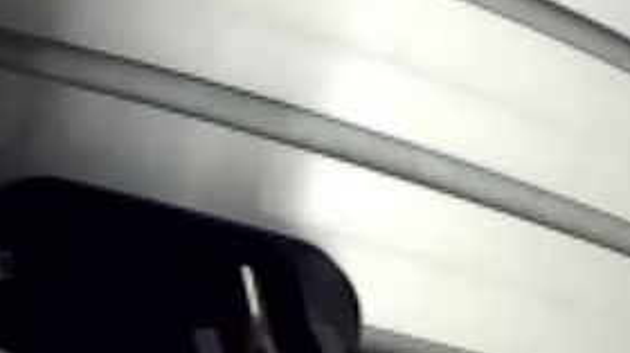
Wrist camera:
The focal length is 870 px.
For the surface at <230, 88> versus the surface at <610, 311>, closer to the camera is the surface at <230, 88>.
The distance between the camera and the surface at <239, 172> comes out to 8 inches.
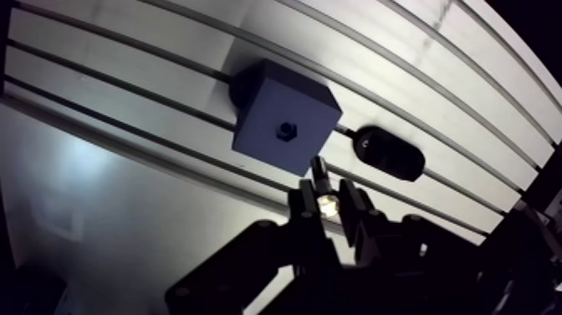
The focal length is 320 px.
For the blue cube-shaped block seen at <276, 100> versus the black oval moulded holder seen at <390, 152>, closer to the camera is the blue cube-shaped block.
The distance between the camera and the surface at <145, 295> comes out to 20 inches.
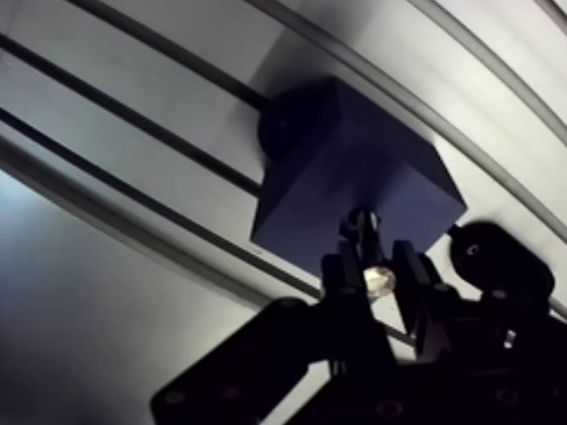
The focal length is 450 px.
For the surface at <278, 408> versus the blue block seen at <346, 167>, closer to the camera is the blue block seen at <346, 167>.
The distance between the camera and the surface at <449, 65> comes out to 9 inches.
